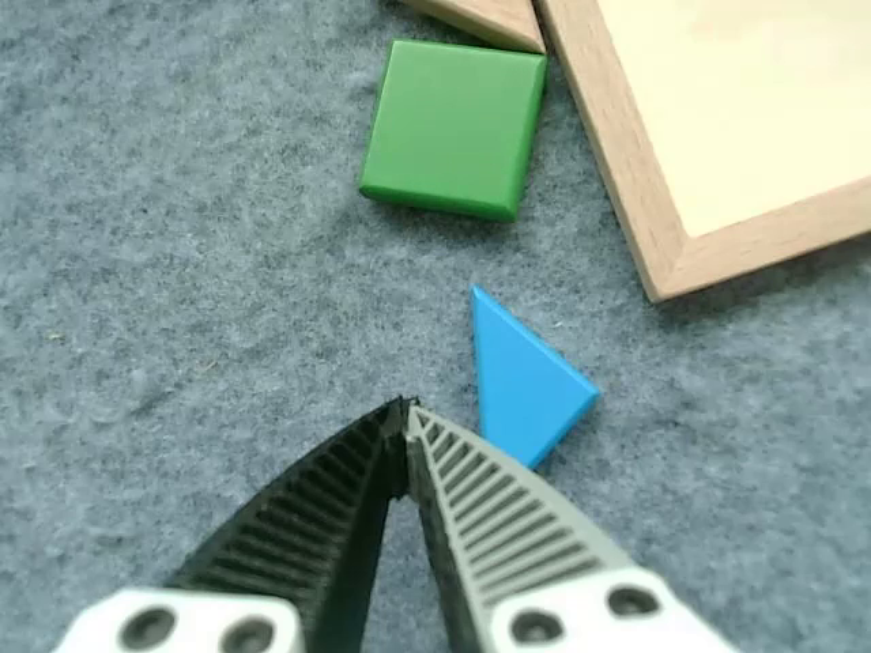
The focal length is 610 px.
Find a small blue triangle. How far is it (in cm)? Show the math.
Position in the image: (534, 395)
Opposite edges: (479, 408), (538, 338)
Apparent size = √((538 - 479)² + (408 - 338)²) = 92 px
Real size ≈ 1.9 cm
Distance = focal length × real size / apparent size = 610 × 1.9 / 92 = 12.6 cm
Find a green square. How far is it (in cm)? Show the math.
Position in the image: (457, 105)
Opposite edges: (438, 208), (468, 46)
Apparent size = √((468 - 438)² + (208 - 46)²) = 165 px
Real size ≈ 3.6 cm
Distance = focal length × real size / apparent size = 610 × 3.6 / 165 = 13.3 cm
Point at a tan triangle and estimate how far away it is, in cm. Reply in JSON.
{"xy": [506, 23], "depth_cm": 13.2}
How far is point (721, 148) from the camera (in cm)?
12.9
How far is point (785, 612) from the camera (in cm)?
12.3
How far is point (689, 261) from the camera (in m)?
0.123
